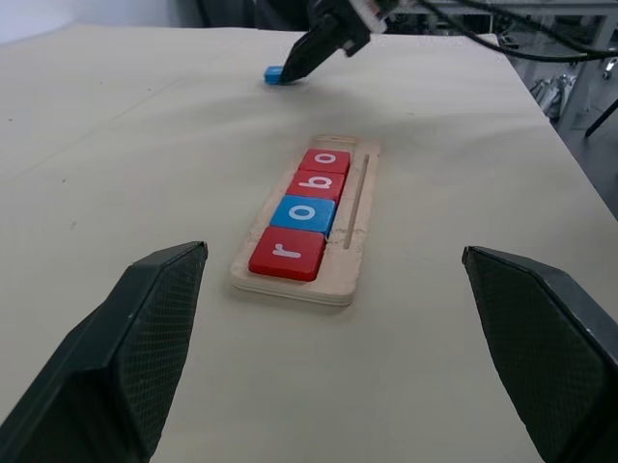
the point at <510, 336> further than 50 millimetres from cam
(yes/no) Answer: yes
how much deeper in the frame is the tray at pixel <357, 206> than the point at <579, 297>
(in millimeters) Digits only. Answer: 156
quick check: the point at <185, 73> or the point at <337, 371> closer to cam? Answer: point at <337, 371>
In this picture, how far from the camera is the point at <391, 234> (millimeters)? Digits only. Answer: 217
